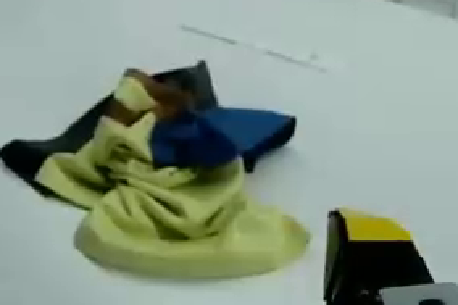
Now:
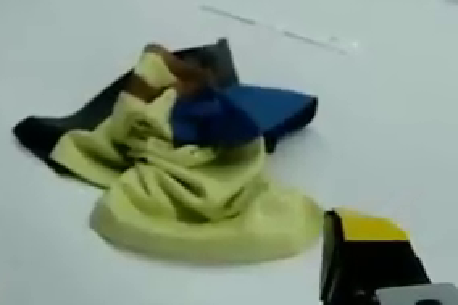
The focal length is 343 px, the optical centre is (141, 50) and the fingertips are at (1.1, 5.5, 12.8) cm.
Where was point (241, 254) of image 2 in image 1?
[220, 270]
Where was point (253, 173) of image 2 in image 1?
[232, 192]
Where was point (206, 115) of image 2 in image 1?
[184, 138]
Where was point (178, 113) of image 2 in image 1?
[157, 136]
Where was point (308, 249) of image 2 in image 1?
[288, 263]
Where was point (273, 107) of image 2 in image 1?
[251, 128]
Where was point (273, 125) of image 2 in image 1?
[252, 145]
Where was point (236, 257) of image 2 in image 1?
[215, 273]
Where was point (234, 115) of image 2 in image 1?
[213, 137]
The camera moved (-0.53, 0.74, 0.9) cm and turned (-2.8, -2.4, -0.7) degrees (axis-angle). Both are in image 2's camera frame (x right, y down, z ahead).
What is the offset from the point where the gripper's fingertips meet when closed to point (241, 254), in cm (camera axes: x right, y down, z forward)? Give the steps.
In image 1: (220, 270)
Lens distortion: too large to triangulate
Depth by eye: about 20.5 cm
Right of the camera: about 7.0 cm
Down from the camera: about 14.5 cm
From the fingertips = (right, down, depth) - fingertips = (7.0, 14.5, 20.5) - (1.1, 5.5, 12.8) = (5.9, 9.0, 7.7) cm
Is that point where the fingertips would close? no
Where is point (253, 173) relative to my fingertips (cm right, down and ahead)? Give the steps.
In image 1: (232, 192)
Lens distortion: too large to triangulate
Depth by eye: about 25.5 cm
Right of the camera: about 9.1 cm
Down from the camera: about 10.0 cm
From the fingertips = (right, down, depth) - fingertips = (9.1, 10.0, 25.5) - (1.1, 5.5, 12.8) = (8.0, 4.5, 12.7) cm
Is that point where the fingertips would close? no
